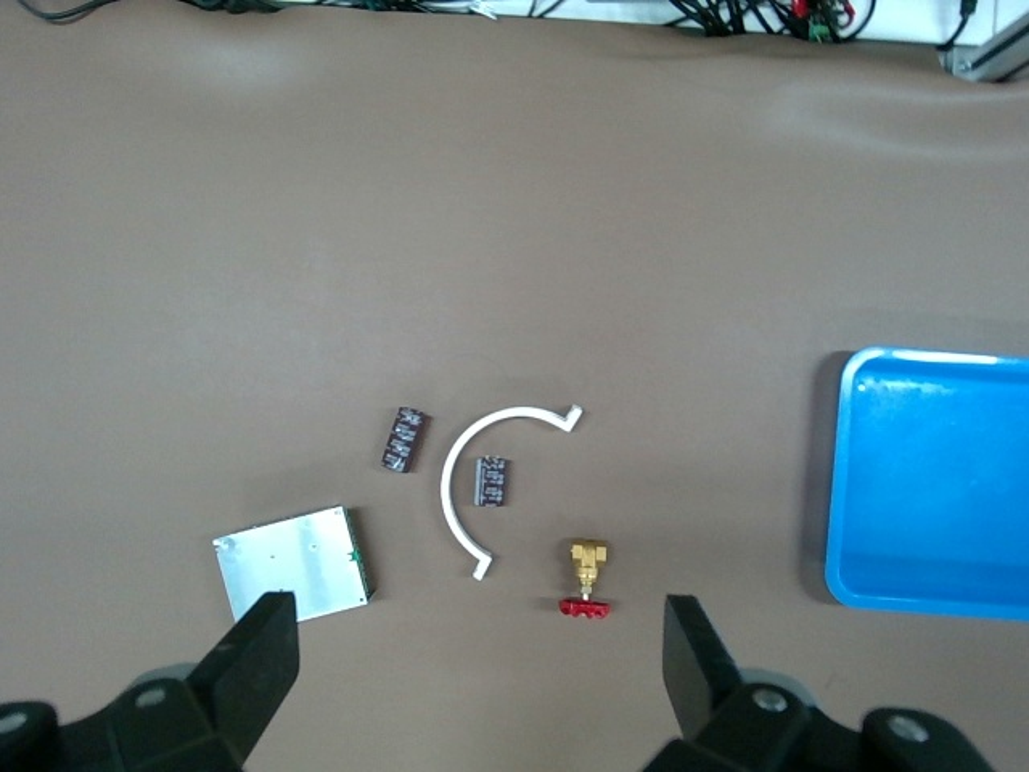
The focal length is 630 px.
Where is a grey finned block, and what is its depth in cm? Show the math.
Location: (491, 470)
Edge pixels: (490, 506), (493, 456)
Span in the image = sqrt((493 - 490)**2 + (506 - 456)**2) = 50 px
Physical span ~ 4.9 cm
Depth = focal length * physical span / span in the image = 630 * 4.9 / 50 = 61.7 cm
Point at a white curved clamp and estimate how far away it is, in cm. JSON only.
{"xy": [563, 422], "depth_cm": 62.0}
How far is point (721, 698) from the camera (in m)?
0.11
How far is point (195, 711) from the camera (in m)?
0.10
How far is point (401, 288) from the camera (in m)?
0.64
